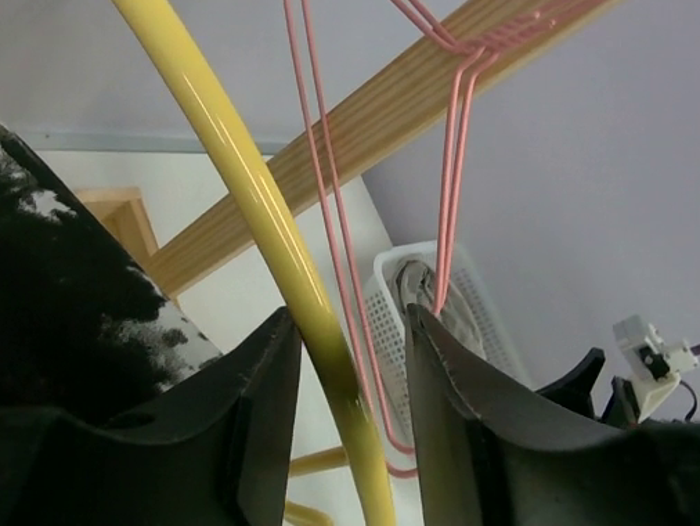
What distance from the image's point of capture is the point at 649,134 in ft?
2.455

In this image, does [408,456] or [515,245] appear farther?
[515,245]

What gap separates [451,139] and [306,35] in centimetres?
42.9

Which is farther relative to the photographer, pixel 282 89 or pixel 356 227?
pixel 356 227

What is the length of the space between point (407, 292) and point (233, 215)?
1.252 ft

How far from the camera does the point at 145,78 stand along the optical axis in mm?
617

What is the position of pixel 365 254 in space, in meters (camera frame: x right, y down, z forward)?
(0.027, -0.016, 0.933)

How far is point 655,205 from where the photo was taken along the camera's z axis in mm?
755

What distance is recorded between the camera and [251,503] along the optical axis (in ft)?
0.289

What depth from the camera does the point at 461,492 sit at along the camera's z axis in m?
0.073

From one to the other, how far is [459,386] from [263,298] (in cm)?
66.4

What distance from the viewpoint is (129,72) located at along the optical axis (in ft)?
1.948

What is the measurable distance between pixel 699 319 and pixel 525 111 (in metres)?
0.395

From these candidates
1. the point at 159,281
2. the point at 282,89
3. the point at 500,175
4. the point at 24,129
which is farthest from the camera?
the point at 500,175

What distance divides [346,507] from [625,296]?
1.636ft

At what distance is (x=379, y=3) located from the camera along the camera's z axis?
67.8cm

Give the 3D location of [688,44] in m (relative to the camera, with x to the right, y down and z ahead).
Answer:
(0.449, -0.289, 0.703)

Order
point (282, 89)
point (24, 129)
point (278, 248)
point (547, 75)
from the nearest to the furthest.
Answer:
point (278, 248) → point (24, 129) → point (282, 89) → point (547, 75)

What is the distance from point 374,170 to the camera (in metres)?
1.069

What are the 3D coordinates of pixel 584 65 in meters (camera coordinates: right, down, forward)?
(0.348, -0.293, 0.790)

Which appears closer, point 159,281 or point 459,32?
point 459,32

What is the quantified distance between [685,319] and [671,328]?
23mm

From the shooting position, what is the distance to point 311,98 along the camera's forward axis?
82.2 centimetres
